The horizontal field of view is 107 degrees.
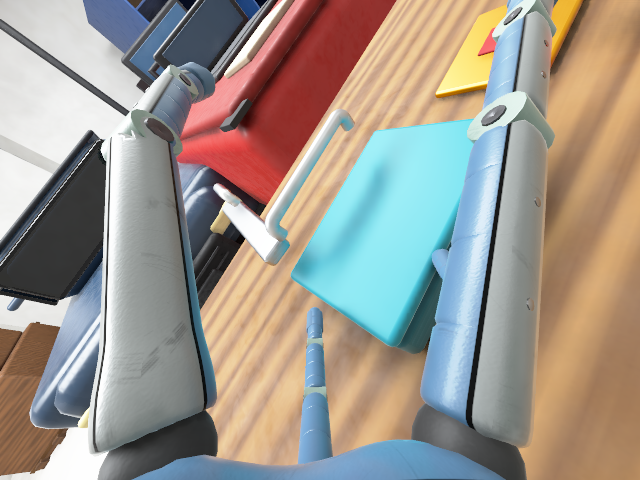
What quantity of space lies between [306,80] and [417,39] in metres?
0.400

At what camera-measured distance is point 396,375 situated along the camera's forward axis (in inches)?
9.53

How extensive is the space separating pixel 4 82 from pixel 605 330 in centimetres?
667.5

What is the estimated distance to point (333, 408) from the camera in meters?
0.265

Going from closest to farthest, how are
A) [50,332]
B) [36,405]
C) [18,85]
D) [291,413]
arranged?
[291,413]
[36,405]
[50,332]
[18,85]

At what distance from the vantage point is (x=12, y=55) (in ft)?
11.976

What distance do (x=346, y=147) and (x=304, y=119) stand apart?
1.409 feet

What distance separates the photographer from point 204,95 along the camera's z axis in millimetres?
114

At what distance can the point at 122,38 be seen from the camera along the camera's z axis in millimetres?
3691

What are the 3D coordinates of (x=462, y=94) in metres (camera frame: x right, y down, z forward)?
(0.220, -0.224, 0.364)

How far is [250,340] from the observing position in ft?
1.314

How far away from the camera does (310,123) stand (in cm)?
85.6

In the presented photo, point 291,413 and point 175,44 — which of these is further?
point 175,44

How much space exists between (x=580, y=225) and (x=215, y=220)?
60.89 inches

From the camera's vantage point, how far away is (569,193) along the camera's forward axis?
0.224 meters

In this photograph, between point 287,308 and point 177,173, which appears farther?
point 287,308

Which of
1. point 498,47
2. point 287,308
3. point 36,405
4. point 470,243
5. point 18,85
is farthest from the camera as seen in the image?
point 18,85

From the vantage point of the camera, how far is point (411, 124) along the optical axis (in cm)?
40.4

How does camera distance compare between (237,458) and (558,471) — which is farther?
(237,458)

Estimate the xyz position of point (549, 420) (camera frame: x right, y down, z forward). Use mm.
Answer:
(165, 129, 169)

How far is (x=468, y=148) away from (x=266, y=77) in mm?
762

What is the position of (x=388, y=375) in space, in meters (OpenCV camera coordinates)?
(0.072, 0.141, 0.247)

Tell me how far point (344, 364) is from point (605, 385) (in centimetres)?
21.0
